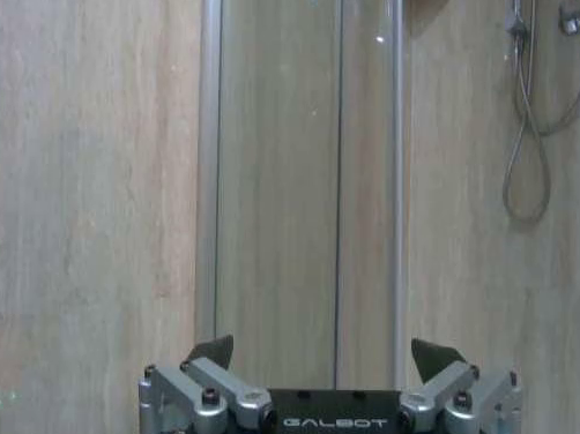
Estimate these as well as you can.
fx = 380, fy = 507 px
- quick check: the spot at (379, 237) or the spot at (31, 301) closer to cam?
- the spot at (379, 237)
- quick check: the spot at (535, 331) or the spot at (281, 206) closer to cam?
- the spot at (281, 206)
- quick check: the spot at (485, 333) or the spot at (43, 186) closer to cam?
- the spot at (43, 186)
- Find the depth of the spot at (306, 52). Answer in millimeters.
- 646 millimetres
- Based on this photo, what's the distance between the spot at (306, 52) and the spot at (31, 301), in millimeters?
- 574 millimetres
